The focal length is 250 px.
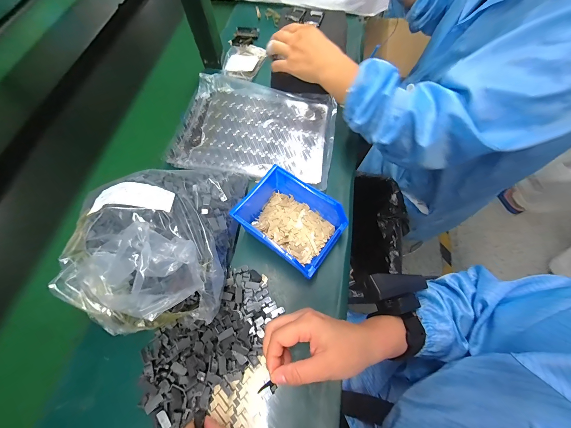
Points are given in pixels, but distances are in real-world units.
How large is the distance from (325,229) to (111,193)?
297mm

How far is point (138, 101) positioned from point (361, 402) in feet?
2.382

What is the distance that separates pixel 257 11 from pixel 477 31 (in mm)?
538

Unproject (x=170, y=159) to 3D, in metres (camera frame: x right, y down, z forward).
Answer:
(-0.211, -0.100, 0.451)

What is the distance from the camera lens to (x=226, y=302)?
34.5cm

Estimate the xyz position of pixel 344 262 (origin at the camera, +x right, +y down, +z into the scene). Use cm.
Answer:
(9.0, 7.4, 37.6)

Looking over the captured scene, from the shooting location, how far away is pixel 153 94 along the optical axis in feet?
1.899

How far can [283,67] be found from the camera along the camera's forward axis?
0.445 meters

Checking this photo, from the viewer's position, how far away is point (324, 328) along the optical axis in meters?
0.239

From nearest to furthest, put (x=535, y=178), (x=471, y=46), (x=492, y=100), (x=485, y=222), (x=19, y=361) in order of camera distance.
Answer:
1. (x=492, y=100)
2. (x=19, y=361)
3. (x=471, y=46)
4. (x=535, y=178)
5. (x=485, y=222)

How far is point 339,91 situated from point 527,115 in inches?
9.64

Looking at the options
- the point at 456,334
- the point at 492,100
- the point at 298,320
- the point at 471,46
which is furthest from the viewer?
the point at 471,46

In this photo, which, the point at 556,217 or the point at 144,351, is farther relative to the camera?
the point at 556,217

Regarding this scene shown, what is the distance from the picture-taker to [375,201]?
636mm

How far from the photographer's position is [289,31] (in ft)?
1.399

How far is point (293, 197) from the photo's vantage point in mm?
406

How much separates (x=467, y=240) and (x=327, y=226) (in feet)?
3.698

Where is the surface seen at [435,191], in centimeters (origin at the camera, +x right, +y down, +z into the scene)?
(36.0, -5.5, 58.9)

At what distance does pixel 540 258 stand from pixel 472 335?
4.069 ft

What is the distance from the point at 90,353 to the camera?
337 millimetres

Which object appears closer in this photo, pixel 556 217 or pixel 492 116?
pixel 492 116

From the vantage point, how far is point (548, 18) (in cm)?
26.5

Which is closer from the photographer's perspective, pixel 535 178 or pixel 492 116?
pixel 492 116
